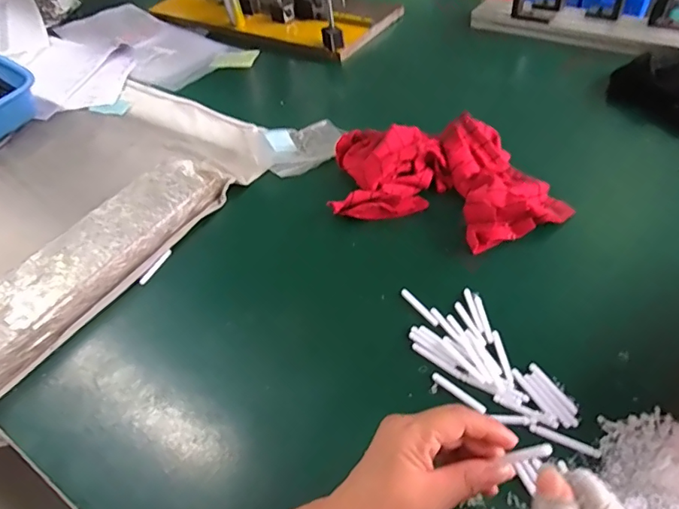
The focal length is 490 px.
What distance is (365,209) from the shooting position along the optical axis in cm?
65.5

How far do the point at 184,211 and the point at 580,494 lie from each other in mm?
561

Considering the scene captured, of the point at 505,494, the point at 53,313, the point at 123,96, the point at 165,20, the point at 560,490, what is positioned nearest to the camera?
the point at 560,490

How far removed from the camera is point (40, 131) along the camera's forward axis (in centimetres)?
89.9

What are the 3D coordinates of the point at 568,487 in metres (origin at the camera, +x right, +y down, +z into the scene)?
(0.135, 0.137, 0.282)

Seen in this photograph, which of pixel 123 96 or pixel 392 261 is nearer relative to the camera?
pixel 392 261

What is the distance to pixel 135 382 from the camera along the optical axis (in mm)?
516

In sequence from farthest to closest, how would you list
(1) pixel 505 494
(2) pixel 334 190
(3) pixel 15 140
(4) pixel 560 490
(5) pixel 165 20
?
(5) pixel 165 20 > (3) pixel 15 140 > (2) pixel 334 190 > (1) pixel 505 494 > (4) pixel 560 490

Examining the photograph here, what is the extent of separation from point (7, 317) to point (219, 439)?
0.277 meters

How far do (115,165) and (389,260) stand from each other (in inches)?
19.08

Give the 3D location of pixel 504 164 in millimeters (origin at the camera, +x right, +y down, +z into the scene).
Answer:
(232, -127, 689)

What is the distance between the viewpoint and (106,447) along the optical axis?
0.467 m

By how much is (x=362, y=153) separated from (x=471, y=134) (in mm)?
155

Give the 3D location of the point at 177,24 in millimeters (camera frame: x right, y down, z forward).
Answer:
(-372, -532, 1175)

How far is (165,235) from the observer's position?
0.653 metres

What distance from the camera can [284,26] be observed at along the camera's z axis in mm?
1107

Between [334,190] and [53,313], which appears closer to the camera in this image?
[53,313]

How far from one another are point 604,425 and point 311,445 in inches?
10.33

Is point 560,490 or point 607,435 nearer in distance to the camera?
point 560,490

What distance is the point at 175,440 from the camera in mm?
467

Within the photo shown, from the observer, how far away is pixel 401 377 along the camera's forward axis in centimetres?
48.4

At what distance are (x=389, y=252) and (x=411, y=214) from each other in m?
0.076

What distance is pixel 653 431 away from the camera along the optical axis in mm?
412
